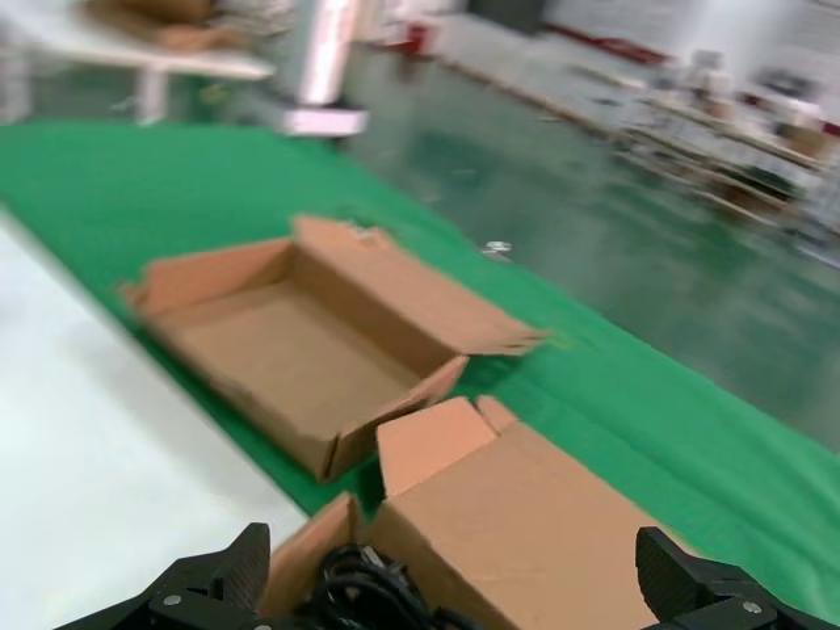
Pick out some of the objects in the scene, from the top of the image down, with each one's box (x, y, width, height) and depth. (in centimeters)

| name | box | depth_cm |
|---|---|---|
| green tablecloth | [0, 123, 840, 499] | 55.1 |
| open cardboard box | [126, 218, 416, 262] | 53.7 |
| open cardboard box | [260, 398, 396, 232] | 36.1 |
| black cable | [299, 545, 184, 85] | 27.7 |

